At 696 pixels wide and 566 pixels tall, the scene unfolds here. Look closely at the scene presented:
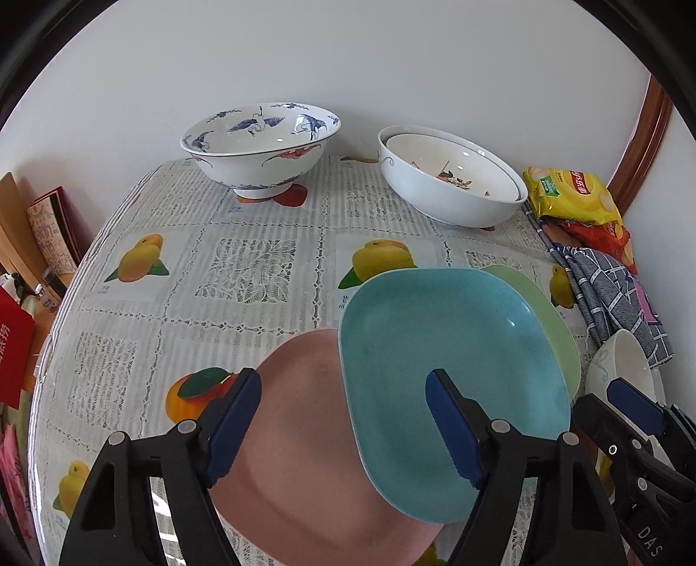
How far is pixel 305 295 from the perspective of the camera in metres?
0.211

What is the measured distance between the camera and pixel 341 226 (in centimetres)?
26.4

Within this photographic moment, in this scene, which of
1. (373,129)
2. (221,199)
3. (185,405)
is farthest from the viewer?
(373,129)

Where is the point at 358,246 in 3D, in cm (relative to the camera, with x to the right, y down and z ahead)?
(1.4, -5.4, 24.7)

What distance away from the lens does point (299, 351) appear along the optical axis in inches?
6.19

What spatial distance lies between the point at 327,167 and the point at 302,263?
18.8 cm

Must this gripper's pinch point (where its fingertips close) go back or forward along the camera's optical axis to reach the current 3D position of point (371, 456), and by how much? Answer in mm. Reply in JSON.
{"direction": "back", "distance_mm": 28}

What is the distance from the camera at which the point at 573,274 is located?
25.8 cm

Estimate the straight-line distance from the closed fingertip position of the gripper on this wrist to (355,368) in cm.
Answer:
0.7

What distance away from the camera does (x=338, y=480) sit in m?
0.135

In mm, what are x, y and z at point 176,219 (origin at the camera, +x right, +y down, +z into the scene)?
(-190, -95, 251)

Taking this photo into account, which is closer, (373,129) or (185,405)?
(185,405)

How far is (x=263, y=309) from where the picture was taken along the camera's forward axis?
0.200m

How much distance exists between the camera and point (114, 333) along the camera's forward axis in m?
0.168

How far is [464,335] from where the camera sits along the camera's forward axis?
163 millimetres

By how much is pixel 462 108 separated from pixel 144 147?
1.738ft

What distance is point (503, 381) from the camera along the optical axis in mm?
148

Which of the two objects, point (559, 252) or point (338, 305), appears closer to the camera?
point (338, 305)

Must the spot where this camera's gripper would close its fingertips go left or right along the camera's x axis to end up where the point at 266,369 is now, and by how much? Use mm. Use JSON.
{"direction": "left", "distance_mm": 45}

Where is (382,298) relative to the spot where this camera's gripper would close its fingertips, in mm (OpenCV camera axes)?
(23, -37, 25)

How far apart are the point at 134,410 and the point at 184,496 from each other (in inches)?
6.06

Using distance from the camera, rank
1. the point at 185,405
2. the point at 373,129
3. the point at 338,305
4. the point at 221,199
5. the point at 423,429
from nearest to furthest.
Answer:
1. the point at 423,429
2. the point at 185,405
3. the point at 338,305
4. the point at 221,199
5. the point at 373,129

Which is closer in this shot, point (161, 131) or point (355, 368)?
point (355, 368)

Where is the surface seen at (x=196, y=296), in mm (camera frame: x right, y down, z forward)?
(-123, -6, 200)

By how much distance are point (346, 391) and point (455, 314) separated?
95 mm

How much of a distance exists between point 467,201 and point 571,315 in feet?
0.640

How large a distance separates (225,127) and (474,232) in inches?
13.66
